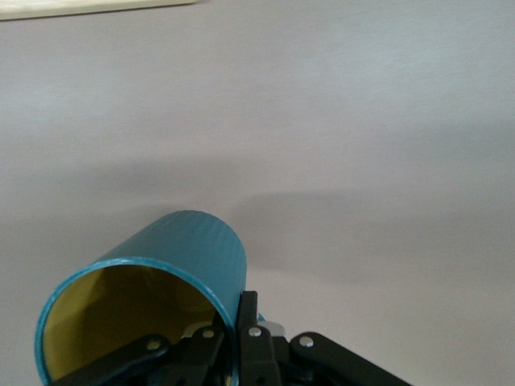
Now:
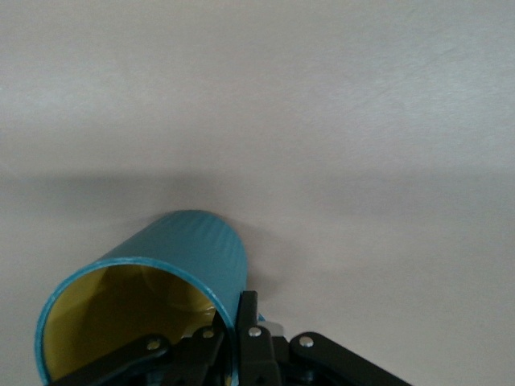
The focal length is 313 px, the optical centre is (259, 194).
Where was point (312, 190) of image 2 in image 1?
[90, 240]
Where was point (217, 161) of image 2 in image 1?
[23, 228]
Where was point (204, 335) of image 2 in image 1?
on the gripper
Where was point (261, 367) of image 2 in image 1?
on the gripper
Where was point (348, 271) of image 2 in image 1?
hidden
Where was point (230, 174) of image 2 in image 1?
[33, 236]
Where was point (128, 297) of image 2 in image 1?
moved
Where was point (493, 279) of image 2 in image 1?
hidden
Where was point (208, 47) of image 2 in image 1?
out of view
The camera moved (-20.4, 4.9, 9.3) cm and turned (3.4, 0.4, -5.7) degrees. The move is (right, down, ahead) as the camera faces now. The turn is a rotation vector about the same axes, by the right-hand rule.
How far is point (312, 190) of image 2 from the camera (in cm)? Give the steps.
In image 1: (90, 240)
Lens distortion: small
Corrected for the turn = (90, 240) rotated by (-3.4, -0.4, 5.7) degrees = (81, 242)
Disparity in x = 81 − 312 = -231 px
Pixels from centre = 81 − 259 = -178 px
Depth = (focal length × move right − pixels from centre × move ahead) / disparity = (313 × (-20.4) − (-178) × 9.3) / (-231) = (-6385.2 − (-1655.4)) / (-231) = -4729.8 / (-231) = 20.5 cm
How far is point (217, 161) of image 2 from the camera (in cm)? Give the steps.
In image 1: (23, 228)
Lens distortion: small
Corrected for the turn = (23, 228) rotated by (-3.4, -0.4, 5.7) degrees = (15, 223)
Disparity in x = 15 − 217 = -202 px
Pixels from centre = 15 − 259 = -244 px
Depth = (focal length × move right − pixels from centre × move ahead) / disparity = (313 × (-20.4) − (-244) × 9.3) / (-202) = (-6385.2 − (-2269.2)) / (-202) = -4116 / (-202) = 20.4 cm
